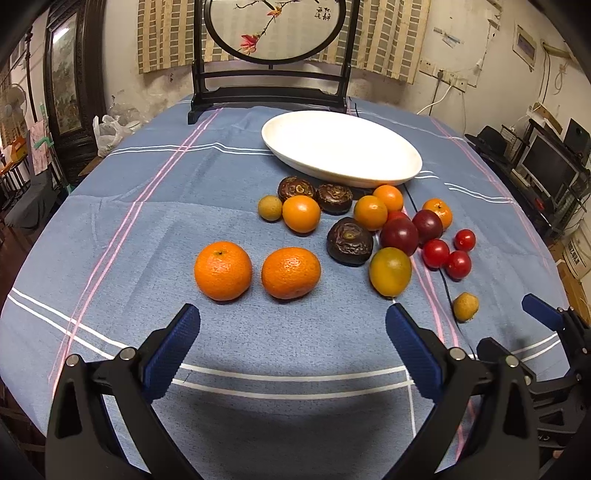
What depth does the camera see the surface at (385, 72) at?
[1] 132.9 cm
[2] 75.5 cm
[2] 75.5 cm
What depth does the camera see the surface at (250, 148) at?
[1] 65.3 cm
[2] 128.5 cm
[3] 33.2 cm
[3] 33.2 cm
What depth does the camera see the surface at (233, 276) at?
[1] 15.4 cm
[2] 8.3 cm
[1] 15.4 cm
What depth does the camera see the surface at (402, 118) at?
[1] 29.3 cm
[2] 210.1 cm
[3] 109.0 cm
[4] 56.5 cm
[4] 56.5 cm
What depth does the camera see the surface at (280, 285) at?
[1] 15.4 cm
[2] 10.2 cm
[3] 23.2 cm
[1] 15.4 cm
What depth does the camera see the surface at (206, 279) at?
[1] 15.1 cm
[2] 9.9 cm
[1] 15.1 cm
